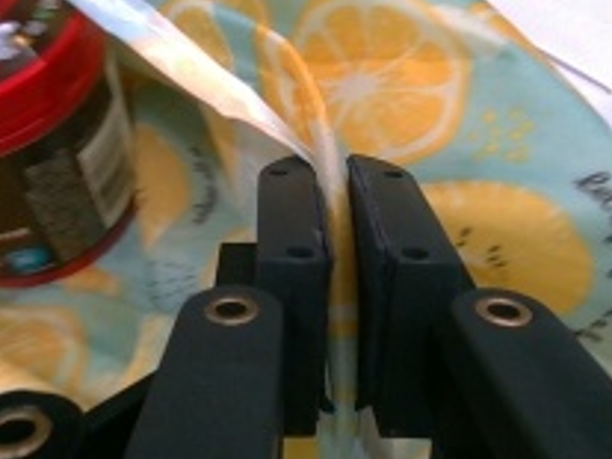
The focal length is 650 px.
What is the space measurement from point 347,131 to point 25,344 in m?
0.10

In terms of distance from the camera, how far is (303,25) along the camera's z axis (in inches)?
6.29

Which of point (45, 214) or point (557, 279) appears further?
point (45, 214)

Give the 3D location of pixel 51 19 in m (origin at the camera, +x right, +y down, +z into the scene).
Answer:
(-0.052, -0.043, 0.126)

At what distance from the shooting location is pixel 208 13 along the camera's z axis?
13.1 cm

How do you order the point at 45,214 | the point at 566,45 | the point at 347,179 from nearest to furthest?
1. the point at 347,179
2. the point at 45,214
3. the point at 566,45

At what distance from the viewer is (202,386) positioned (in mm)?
61

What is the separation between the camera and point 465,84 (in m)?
0.14

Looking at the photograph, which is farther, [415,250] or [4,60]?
[4,60]

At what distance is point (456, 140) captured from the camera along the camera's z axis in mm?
132

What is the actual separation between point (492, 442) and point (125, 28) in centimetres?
8.0

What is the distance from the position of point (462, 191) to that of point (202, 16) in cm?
6.4

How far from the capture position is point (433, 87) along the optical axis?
142 mm

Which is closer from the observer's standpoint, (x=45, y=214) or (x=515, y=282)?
(x=515, y=282)

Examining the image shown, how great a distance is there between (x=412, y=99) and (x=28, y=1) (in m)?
0.08

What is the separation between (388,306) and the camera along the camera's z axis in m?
0.08

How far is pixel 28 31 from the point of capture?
0.407ft

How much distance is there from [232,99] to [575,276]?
0.06m

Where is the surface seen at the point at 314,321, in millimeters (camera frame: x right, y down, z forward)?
(1, 11, 81)

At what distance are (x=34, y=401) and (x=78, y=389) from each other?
0.10m

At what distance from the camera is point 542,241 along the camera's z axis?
113 millimetres

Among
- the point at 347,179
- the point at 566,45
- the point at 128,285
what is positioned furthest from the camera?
the point at 566,45

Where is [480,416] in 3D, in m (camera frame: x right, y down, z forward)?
(0.017, 0.018, 0.065)
